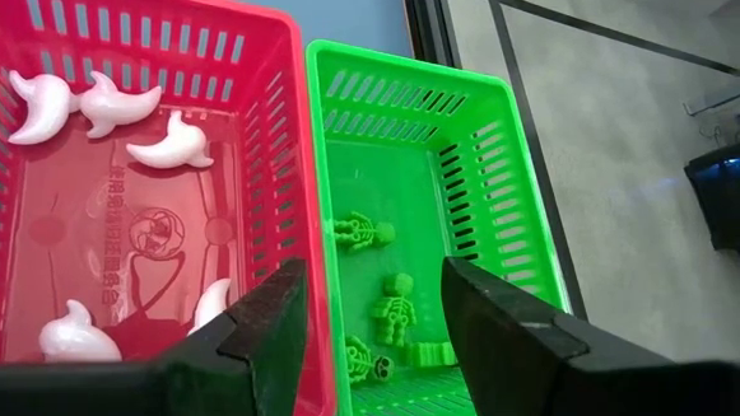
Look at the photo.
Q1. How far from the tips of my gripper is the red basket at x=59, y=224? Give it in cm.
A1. about 12.4 cm

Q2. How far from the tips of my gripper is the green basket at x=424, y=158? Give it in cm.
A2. about 14.5 cm

